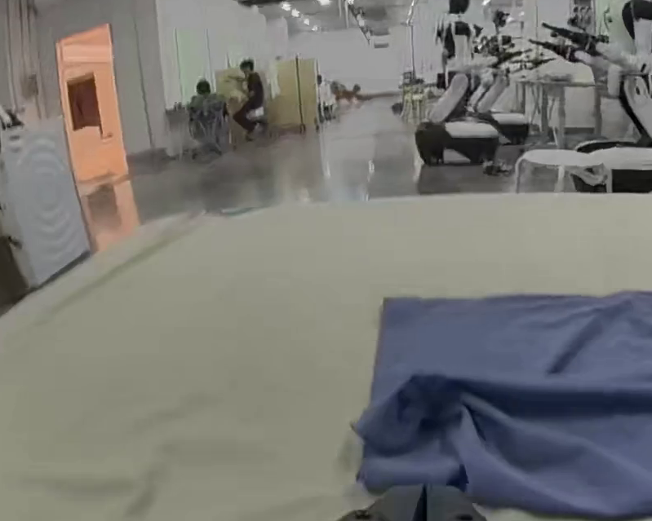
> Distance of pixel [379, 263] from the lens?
About 27.0 in
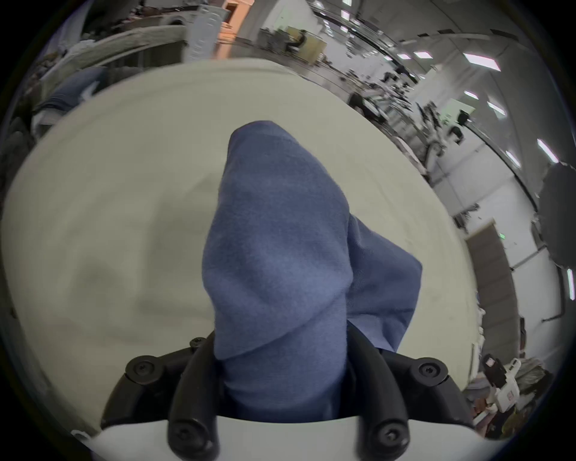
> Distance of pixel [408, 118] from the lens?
About 95.5 in
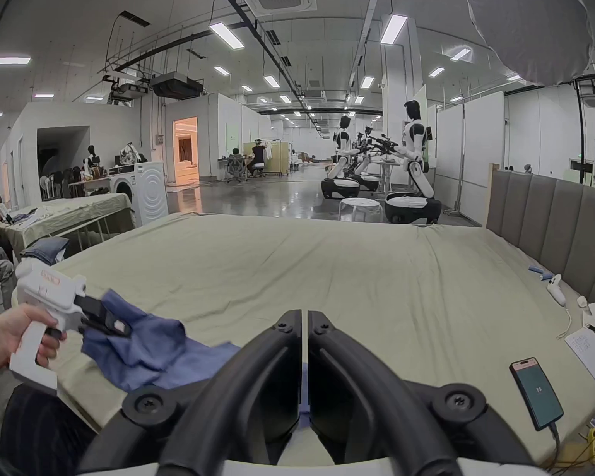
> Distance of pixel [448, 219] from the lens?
About 108.8 in
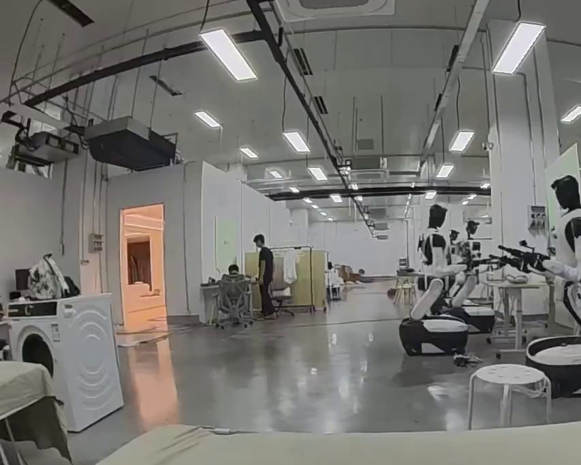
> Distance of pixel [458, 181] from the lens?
About 321.0 in
